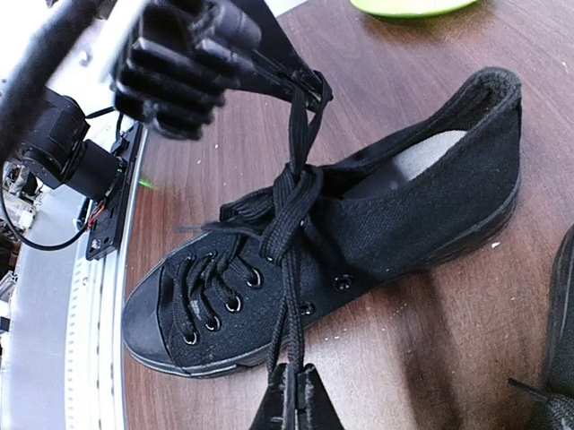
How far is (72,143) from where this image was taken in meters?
0.26

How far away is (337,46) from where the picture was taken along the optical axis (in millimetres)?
254

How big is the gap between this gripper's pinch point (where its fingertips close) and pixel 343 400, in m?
0.06

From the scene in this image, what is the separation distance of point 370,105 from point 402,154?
0.312 feet

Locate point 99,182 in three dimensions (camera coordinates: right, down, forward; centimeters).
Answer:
(-22.7, -3.6, 30.8)

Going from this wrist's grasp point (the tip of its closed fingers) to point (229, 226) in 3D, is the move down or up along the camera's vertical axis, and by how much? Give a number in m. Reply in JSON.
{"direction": "up", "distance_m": 0.048}

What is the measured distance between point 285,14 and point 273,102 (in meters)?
0.18

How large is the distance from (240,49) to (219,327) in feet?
0.40

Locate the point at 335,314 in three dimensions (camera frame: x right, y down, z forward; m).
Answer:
(0.024, 0.054, 0.155)

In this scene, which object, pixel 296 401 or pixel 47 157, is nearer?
pixel 296 401

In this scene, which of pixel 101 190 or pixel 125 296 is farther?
pixel 101 190

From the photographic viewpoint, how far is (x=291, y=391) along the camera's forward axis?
7.3cm

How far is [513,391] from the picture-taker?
0.10 m

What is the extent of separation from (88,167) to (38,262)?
1.026 ft

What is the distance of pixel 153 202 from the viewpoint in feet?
0.94

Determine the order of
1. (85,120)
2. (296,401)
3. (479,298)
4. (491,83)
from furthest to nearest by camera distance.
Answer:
(85,120) > (479,298) > (491,83) > (296,401)

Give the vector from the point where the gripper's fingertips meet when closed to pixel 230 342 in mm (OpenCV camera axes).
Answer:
(-30, 7, 42)

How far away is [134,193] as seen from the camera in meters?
0.32

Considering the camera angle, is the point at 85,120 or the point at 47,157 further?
the point at 85,120

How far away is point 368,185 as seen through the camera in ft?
0.42

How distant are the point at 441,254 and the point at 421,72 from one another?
0.15 meters

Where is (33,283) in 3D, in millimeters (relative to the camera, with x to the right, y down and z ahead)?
(-471, 129, 406)

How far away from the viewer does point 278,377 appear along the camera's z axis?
0.264ft

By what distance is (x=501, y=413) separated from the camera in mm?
93

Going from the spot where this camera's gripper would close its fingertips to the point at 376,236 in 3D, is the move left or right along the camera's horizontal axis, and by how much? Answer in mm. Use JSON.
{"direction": "right", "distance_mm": 28}

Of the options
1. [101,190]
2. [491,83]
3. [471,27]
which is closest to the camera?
[491,83]

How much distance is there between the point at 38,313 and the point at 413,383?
0.52 metres
